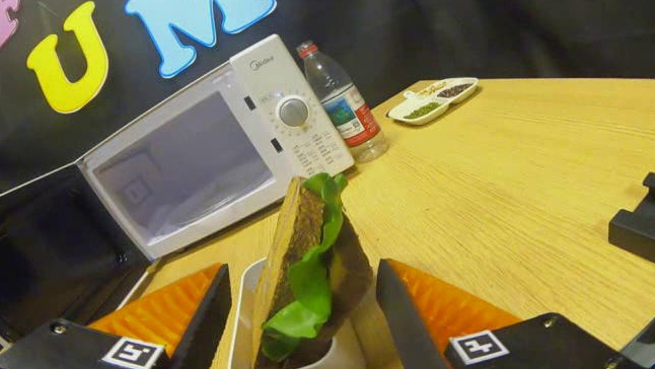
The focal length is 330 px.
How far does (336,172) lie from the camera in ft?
1.504

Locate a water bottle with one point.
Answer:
[343,102]

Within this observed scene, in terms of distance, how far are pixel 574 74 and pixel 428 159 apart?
56.1 cm

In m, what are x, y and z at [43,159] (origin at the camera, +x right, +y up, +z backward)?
(-0.842, 0.045, -0.724)

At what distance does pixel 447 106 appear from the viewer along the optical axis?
482 mm

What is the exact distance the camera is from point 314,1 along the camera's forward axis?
0.668m

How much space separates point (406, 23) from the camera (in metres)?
0.713

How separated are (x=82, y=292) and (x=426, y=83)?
79.0 cm

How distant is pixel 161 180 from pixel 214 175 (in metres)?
0.086

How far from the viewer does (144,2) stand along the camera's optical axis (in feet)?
2.033

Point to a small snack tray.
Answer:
[432,100]

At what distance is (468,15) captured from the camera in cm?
67.2

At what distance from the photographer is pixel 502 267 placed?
0.603ft

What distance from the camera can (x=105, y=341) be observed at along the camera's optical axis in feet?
0.220

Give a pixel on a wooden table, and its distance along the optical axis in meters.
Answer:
(537, 183), 0.230 meters

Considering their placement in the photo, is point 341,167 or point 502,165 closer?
point 502,165

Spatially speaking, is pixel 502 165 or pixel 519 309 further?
pixel 502 165

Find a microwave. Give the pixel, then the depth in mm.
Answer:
(213, 149), 467 mm

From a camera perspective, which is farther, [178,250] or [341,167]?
[178,250]

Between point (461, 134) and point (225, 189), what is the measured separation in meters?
0.355

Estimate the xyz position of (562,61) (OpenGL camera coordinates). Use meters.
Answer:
(0.565, 0.299, -0.588)
